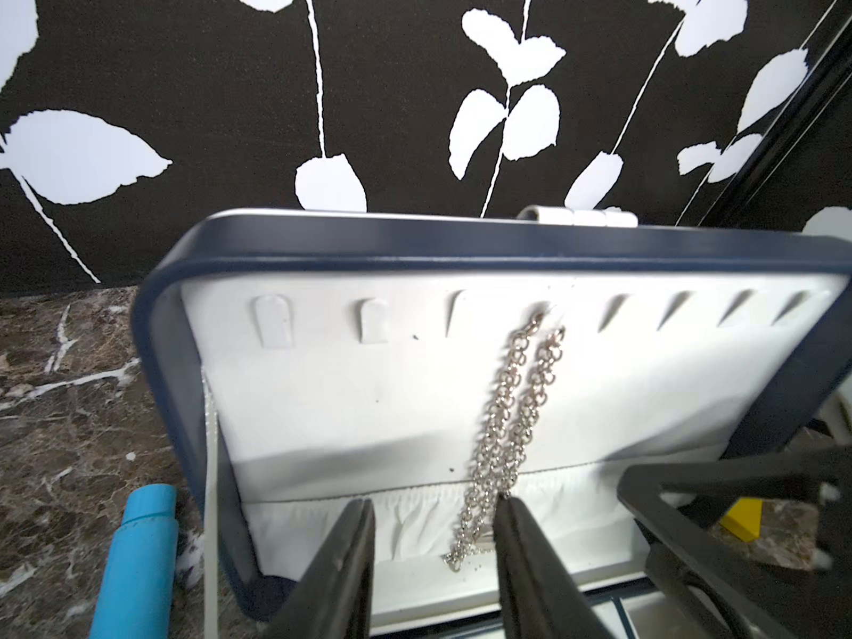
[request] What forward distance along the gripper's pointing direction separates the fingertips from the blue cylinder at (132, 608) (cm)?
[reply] 3.4 cm ahead.
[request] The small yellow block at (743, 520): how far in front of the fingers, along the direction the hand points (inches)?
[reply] 4.4 in forward.
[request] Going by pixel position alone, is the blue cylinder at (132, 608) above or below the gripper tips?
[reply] In the image, the blue cylinder at (132, 608) is below the gripper tips.
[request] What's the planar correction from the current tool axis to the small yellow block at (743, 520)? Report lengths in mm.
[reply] Move the gripper 233 mm to the right and 167 mm down.
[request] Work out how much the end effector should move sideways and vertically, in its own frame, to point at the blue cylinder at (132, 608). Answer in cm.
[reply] Aligning the claw with the blue cylinder at (132, 608) in the gripper's frame takes 15.0 cm to the left and 11.7 cm down.
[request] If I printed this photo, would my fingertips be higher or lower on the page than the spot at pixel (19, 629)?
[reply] In the photo, the fingertips appear higher than the spot at pixel (19, 629).
